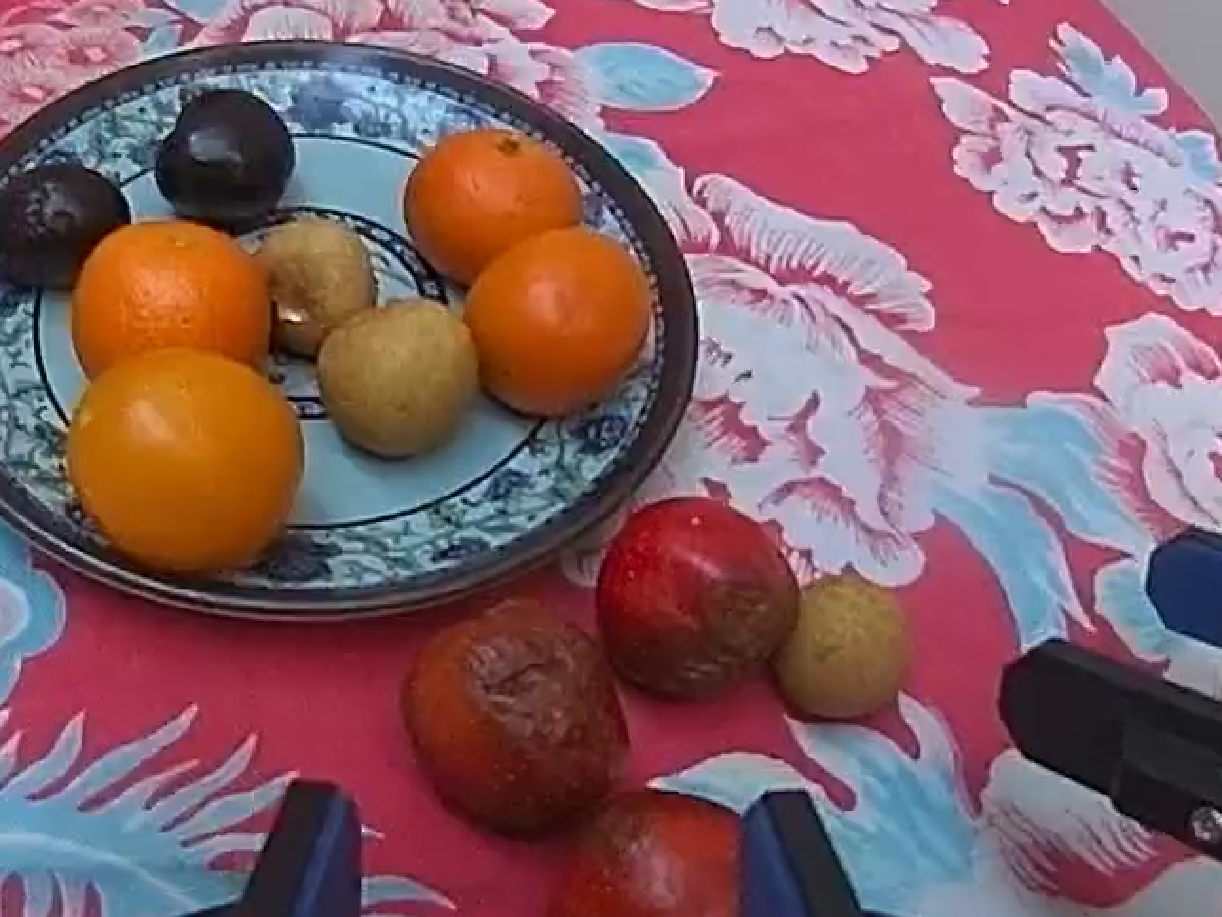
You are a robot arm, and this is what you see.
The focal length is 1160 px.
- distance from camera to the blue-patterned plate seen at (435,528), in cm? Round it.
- around 19 centimetres
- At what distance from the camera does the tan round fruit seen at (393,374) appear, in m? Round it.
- around 0.19 metres
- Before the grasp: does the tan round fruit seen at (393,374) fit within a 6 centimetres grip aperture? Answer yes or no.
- yes
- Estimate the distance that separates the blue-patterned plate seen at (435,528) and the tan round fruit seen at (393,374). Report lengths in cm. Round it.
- around 3 centimetres
